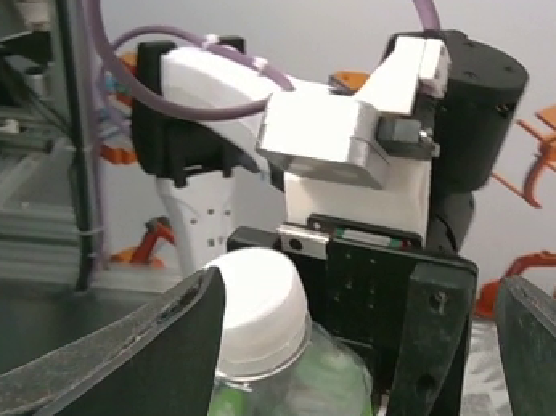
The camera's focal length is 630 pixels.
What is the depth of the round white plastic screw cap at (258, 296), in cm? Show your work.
Actual size: about 3.5 cm
Edges: (254, 247), (266, 372)
Size in the image = sqrt((266 - 254)^2 + (372 - 247)^2) = 126 px
Depth = focal length * actual size / size in the image = 630 * 3.5 / 126 = 17.5 cm
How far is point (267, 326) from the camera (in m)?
0.165
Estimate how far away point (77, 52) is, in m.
0.768
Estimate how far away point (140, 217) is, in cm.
94.7
